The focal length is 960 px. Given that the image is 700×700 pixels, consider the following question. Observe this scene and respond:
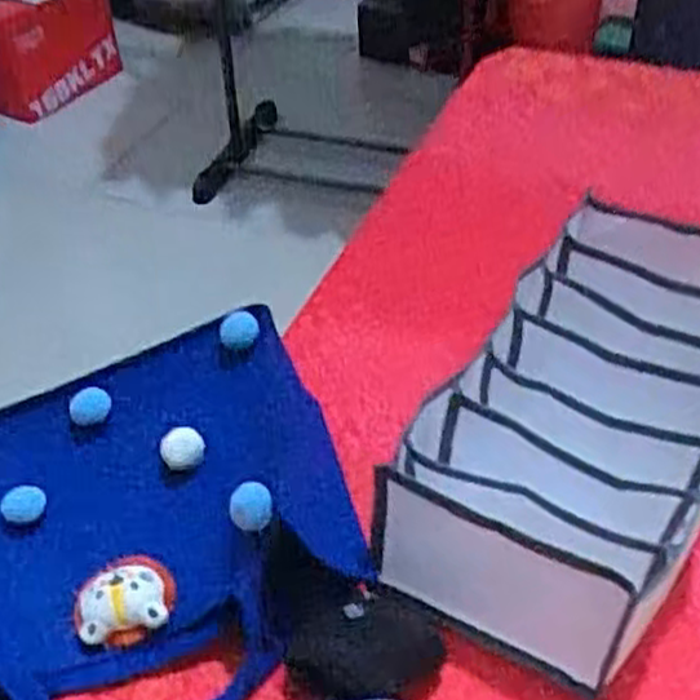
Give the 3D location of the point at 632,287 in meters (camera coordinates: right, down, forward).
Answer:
(0.217, -0.048, 0.727)

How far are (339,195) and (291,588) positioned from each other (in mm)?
1371

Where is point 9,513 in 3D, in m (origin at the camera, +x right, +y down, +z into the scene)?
(-0.226, 0.109, 0.655)

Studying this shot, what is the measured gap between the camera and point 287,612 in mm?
594

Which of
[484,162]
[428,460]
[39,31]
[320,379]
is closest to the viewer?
[428,460]

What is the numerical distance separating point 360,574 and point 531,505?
0.375 feet

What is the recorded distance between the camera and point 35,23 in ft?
6.231

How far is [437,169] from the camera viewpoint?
1.083 m

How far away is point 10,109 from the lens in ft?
7.013

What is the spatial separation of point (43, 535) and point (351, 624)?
0.217 metres

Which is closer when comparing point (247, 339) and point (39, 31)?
point (247, 339)

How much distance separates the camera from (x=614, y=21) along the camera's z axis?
2.038m

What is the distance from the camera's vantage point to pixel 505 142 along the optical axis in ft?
3.815

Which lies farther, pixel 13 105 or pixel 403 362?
pixel 13 105

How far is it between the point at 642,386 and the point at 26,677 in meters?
0.445

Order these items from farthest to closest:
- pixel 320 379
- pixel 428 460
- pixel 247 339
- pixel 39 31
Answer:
pixel 39 31, pixel 320 379, pixel 247 339, pixel 428 460

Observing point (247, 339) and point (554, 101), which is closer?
point (247, 339)

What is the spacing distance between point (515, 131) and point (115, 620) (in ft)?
2.720

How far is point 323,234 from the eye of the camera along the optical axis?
1.892 meters

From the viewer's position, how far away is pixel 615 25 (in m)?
2.044

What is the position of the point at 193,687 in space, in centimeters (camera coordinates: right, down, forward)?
(-9.5, 20.6, 58.6)

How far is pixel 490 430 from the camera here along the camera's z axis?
0.610 m

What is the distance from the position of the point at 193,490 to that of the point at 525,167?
67.7cm
